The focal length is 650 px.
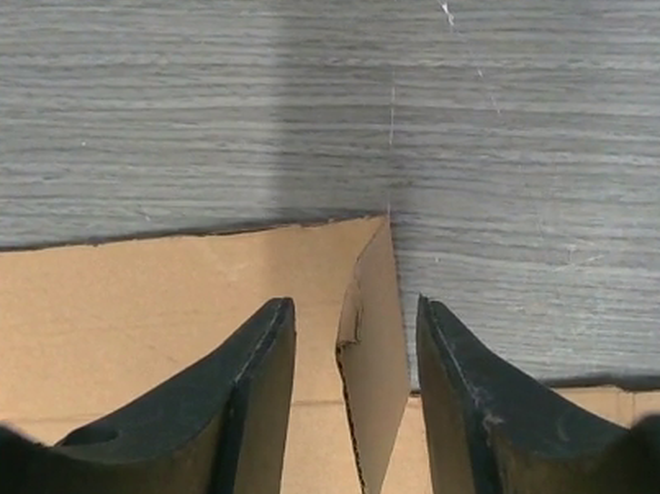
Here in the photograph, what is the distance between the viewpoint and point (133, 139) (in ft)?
0.635

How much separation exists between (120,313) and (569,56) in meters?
0.156

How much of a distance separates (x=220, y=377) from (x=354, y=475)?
0.133m

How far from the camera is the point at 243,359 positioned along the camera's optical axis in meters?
0.105

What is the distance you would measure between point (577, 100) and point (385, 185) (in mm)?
59

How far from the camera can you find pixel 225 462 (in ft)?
0.253

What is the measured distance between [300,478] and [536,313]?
0.096 meters

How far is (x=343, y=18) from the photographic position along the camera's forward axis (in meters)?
0.177

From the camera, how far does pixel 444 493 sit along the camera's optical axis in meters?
0.098

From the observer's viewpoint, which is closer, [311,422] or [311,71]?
[311,71]

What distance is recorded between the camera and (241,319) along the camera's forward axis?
205 millimetres

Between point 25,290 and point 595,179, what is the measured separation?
179 millimetres

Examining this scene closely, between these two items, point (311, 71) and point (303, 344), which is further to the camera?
point (303, 344)

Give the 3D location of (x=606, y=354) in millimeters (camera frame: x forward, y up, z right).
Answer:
(195, -33, 85)

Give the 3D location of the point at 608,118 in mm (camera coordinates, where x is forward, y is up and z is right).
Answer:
(176, 36, 78)

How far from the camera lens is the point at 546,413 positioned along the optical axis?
0.261 feet

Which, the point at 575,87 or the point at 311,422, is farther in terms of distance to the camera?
the point at 311,422

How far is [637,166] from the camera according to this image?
0.586 feet

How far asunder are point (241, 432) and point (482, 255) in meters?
0.121

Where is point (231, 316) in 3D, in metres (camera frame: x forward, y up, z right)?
(0.205, -0.022, -0.031)

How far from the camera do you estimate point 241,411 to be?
87 millimetres
